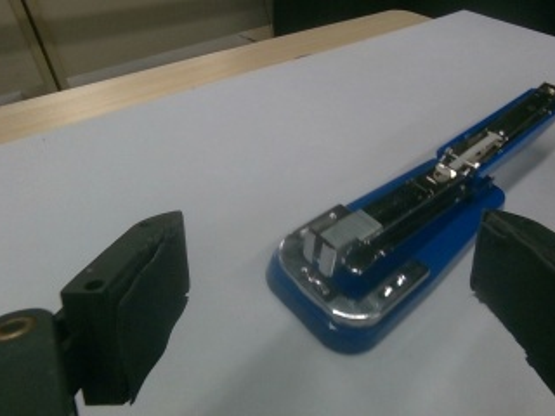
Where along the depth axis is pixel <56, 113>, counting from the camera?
~311 millimeters
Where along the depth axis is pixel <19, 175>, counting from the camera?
~217 millimeters
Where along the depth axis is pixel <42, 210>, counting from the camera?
~198 millimeters
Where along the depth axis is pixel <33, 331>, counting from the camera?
~64 millimeters
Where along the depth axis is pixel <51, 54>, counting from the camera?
~1196 millimeters
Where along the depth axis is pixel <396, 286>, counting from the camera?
~148 millimeters
